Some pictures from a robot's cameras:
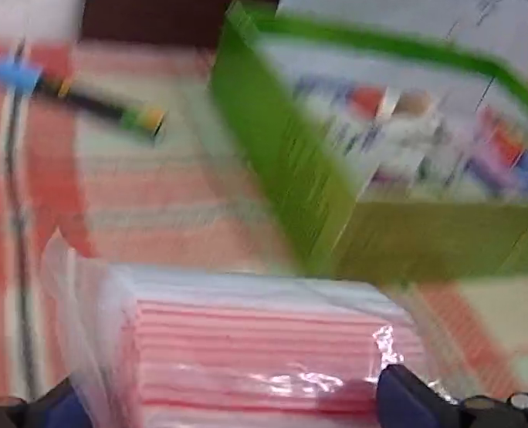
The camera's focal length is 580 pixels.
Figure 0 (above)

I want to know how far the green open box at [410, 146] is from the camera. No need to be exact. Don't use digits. thirty-three centimetres
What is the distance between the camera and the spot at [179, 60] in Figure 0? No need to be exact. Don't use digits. forty-seven centimetres
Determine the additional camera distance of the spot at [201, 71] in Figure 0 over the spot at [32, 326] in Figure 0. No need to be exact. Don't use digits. twenty-four centimetres
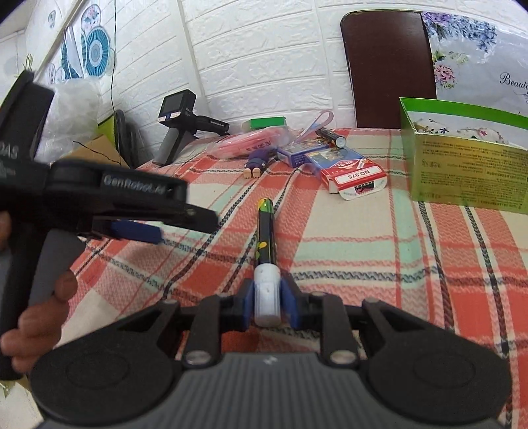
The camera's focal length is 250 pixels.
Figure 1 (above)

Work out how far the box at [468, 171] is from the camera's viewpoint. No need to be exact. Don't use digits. sixteen centimetres
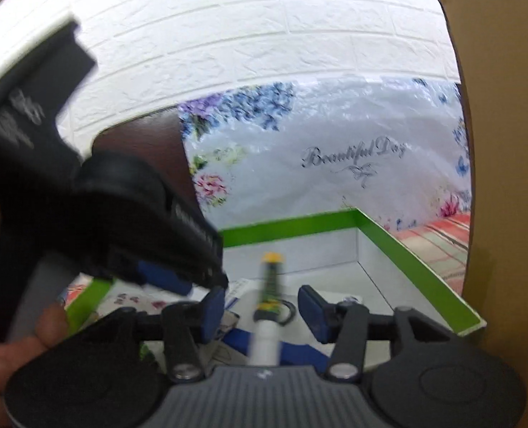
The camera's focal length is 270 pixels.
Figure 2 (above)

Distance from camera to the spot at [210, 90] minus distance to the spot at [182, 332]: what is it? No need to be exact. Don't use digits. thirty centimetres
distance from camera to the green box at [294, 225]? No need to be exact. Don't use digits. twenty-nine centimetres
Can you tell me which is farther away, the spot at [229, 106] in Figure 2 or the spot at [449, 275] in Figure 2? the spot at [229, 106] in Figure 2
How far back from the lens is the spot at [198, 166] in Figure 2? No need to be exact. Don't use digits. thirty-six centimetres
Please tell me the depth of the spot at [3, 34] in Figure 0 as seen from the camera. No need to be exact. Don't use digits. forty-five centimetres
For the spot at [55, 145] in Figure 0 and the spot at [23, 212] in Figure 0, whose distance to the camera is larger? the spot at [55, 145] in Figure 0
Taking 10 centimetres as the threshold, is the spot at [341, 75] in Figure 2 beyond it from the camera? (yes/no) yes
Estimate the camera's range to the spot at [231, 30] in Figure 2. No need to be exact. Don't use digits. thirty-five centimetres
